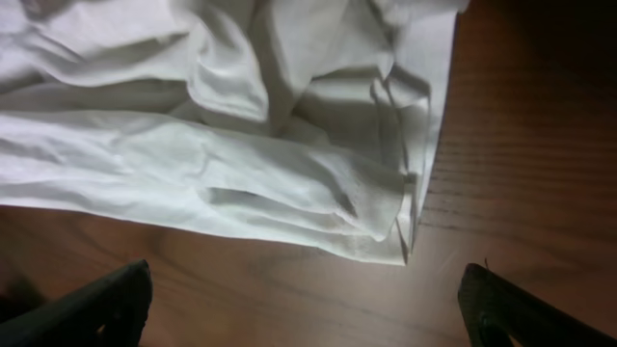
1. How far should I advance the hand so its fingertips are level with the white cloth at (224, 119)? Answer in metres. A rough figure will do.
About 0.06 metres.
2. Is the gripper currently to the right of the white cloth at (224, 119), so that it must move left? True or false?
True.
